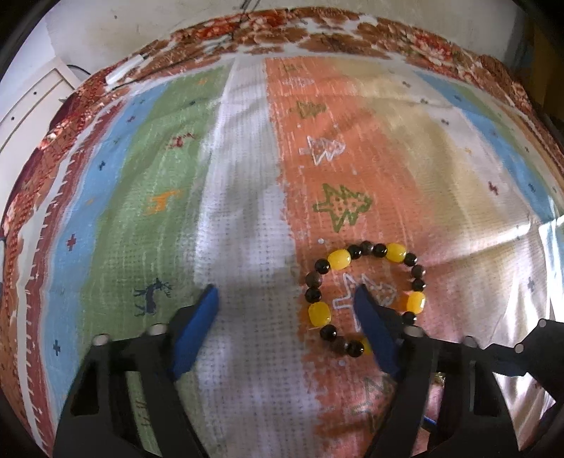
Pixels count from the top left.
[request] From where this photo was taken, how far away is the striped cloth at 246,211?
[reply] 151 mm or so.
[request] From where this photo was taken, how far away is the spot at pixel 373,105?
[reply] 218 mm or so.
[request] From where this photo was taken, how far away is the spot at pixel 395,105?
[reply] 220 mm or so.
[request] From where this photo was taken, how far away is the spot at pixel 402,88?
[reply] 250 mm or so.
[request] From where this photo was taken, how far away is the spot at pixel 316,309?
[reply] 113 mm or so.
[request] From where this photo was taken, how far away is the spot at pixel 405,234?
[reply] 138 mm or so.
